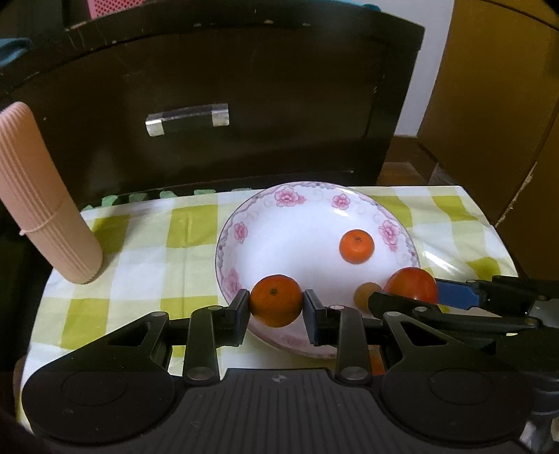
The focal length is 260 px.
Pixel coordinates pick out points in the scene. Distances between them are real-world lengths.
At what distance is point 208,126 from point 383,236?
219 mm

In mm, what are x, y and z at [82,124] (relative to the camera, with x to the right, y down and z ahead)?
(-227, -129, 220)

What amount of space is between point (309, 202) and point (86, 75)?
288 mm

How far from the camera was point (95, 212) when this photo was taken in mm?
285

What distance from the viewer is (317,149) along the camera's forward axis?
1.097ft

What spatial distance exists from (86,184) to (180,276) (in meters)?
0.206

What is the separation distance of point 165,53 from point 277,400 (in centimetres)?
28.4

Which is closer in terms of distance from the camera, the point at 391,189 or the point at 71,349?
the point at 71,349

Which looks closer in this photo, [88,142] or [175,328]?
[175,328]

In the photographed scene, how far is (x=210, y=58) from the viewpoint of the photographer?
0.698 ft

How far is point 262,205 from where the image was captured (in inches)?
10.46

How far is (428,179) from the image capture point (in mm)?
805

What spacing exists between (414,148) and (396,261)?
813 mm

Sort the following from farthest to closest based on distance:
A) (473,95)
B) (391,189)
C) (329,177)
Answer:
(473,95) > (329,177) > (391,189)

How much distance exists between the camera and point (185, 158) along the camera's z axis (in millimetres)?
300

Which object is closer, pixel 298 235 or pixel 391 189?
pixel 298 235

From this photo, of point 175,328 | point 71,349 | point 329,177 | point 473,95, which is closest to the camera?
point 175,328

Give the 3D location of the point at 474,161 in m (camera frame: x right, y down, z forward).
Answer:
(0.578, -0.218, 0.586)

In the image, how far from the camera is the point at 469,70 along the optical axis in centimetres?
49.5

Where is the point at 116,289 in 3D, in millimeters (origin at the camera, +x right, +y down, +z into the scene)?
(-162, 53, 222)

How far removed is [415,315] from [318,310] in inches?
2.28

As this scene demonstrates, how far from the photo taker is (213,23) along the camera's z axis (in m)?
0.182

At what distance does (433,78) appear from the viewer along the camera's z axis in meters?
0.648
